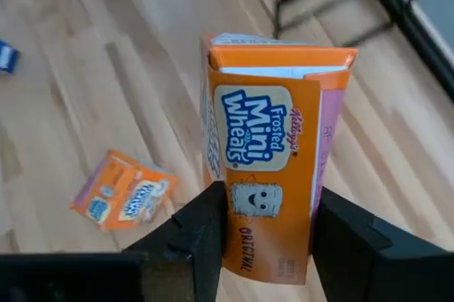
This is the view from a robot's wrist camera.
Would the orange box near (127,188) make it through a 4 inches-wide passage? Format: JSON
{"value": true}
